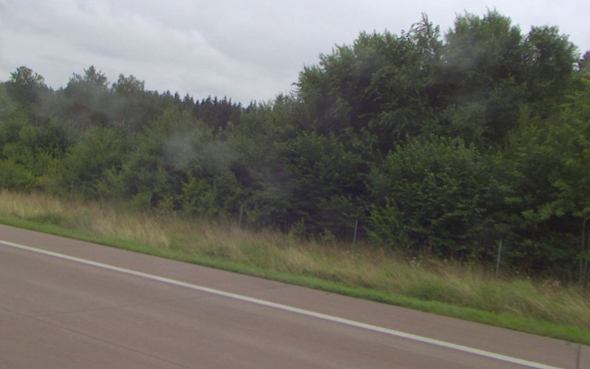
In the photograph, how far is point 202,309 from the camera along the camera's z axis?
8118 mm

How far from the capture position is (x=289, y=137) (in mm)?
30044

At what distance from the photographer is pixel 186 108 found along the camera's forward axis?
113ft

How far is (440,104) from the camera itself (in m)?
30.9

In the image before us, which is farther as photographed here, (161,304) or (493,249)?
(493,249)

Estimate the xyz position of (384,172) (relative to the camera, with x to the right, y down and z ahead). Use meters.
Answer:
(4.13, -0.53, 28.83)

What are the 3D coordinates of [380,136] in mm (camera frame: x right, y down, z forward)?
(4217, -2329, 31128)

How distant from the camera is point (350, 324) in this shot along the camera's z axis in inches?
337

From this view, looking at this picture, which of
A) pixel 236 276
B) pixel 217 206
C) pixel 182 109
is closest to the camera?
pixel 236 276

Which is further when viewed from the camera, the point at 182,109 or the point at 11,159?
the point at 11,159

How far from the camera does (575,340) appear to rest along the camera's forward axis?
10.3m

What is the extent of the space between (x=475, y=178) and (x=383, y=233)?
4304mm

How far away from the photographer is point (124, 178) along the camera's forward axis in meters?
33.3

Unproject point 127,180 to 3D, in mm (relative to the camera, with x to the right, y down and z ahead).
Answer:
(-9651, -207, 33772)

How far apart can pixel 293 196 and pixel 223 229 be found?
387 cm

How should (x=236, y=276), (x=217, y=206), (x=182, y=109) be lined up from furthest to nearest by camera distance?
(x=182, y=109) > (x=217, y=206) > (x=236, y=276)

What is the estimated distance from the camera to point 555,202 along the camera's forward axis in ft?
72.1

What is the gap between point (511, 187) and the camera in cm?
2314

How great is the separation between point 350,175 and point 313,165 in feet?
5.74

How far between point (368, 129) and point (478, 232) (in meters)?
10.3

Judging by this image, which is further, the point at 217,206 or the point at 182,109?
the point at 182,109

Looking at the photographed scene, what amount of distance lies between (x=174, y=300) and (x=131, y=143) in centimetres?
3010

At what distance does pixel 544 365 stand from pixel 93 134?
35.4 m
